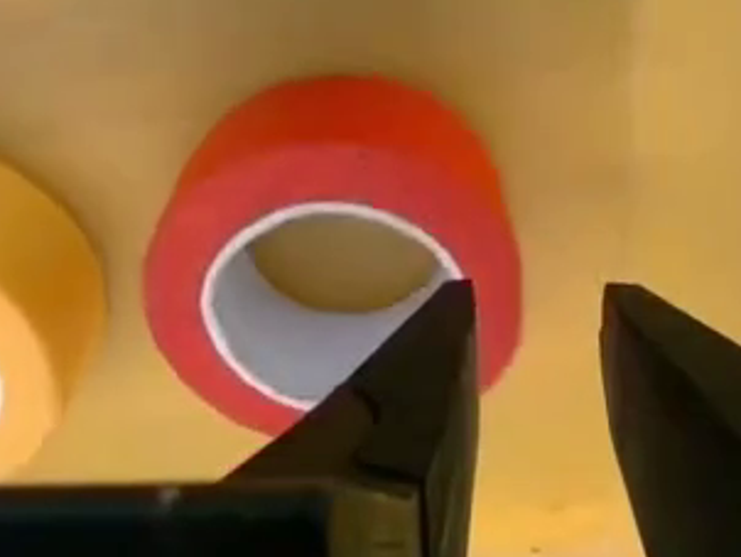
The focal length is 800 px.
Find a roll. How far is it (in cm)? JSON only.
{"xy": [339, 145], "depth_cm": 12.0}
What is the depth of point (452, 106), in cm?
14.4
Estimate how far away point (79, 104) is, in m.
0.138
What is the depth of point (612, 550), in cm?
21.3
